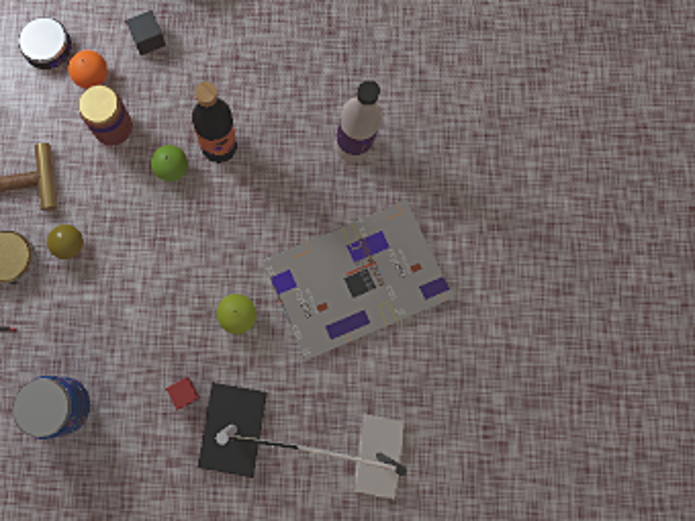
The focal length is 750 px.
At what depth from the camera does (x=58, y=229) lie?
1119mm

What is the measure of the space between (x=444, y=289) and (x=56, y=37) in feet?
2.494

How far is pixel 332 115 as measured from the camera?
1.245m

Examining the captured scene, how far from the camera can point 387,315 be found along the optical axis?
1.183m

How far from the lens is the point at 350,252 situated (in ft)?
3.920

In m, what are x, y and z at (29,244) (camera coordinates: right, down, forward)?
(-0.503, -0.026, 1.134)

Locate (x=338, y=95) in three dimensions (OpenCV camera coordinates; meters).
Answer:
(-0.016, -0.279, 1.252)

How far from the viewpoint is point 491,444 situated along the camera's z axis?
3.866 feet

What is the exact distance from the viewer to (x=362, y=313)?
118.0cm

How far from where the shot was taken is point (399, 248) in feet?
3.947

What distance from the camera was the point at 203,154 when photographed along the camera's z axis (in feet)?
3.969

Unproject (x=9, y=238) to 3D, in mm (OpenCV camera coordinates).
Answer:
(-535, -35, 1127)

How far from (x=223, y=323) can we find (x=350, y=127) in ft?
1.142

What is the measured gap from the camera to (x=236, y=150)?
1.217 m
